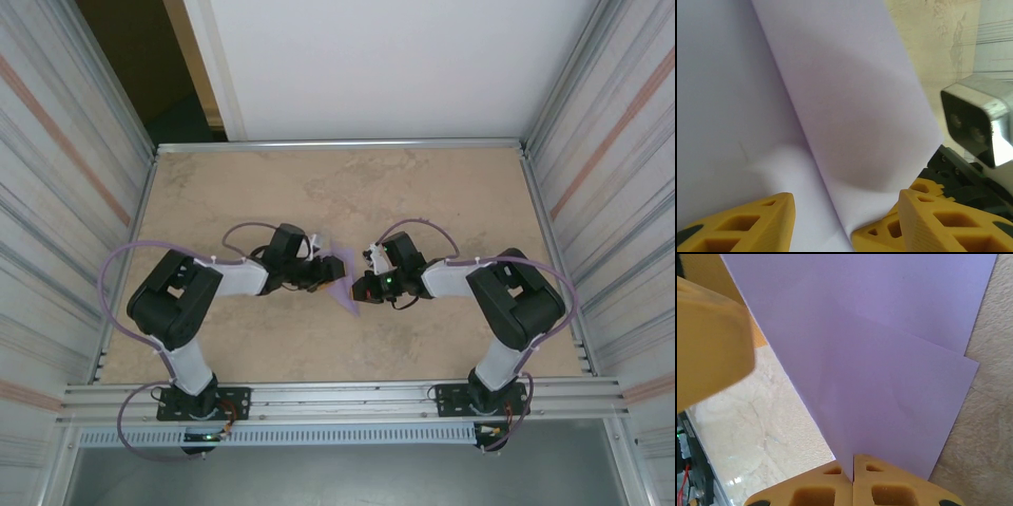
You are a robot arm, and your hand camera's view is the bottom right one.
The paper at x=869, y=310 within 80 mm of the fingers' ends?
Yes.
